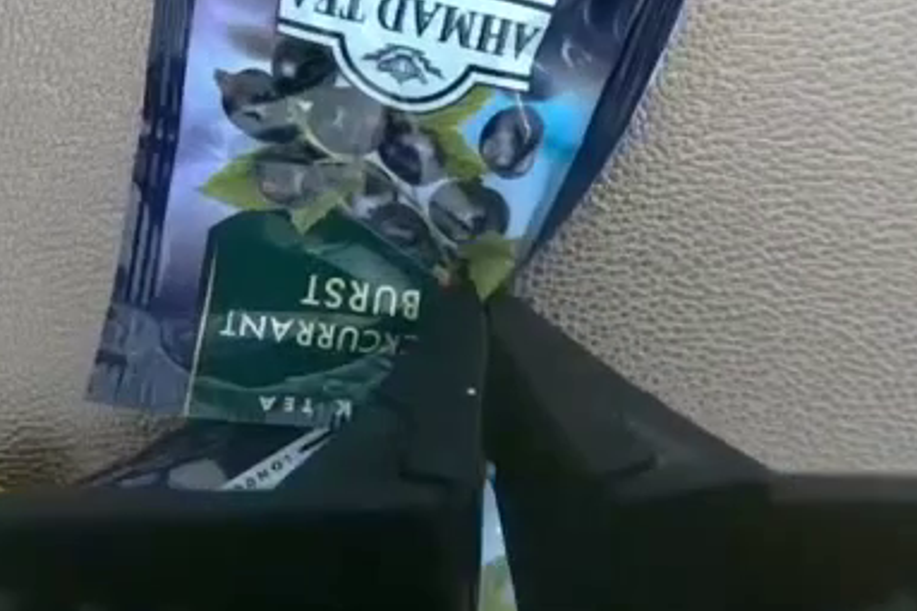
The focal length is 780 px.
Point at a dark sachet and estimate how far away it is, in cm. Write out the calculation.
Position in the image: (410, 27)
Endpoints: (144, 102), (565, 215)
Apparent size = √((565 - 144)² + (215 - 102)²) = 436 px
Physical size ≈ 5.3 cm
Distance from the camera = focal length × physical size / apparent size = 780 × 5.3 / 436 = 9.5 cm
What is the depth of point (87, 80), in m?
0.099
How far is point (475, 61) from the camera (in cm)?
8.9
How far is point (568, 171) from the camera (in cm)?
9.4
